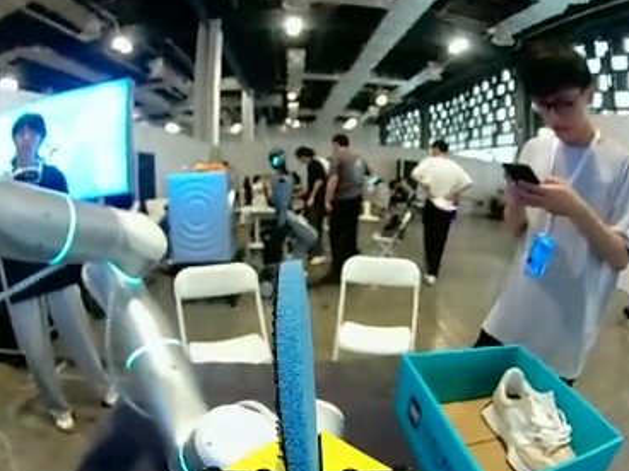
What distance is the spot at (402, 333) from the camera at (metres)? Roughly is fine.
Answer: Depth: 1.82 metres.
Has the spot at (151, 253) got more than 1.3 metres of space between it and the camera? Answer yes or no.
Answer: no
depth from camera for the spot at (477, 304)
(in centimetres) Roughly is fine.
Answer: It's 342 centimetres away.
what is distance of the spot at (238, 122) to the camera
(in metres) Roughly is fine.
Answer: 6.78 metres, roughly.
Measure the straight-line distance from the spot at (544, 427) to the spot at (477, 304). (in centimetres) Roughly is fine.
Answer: Best guess: 324 centimetres.
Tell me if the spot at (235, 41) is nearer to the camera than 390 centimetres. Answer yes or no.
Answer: no
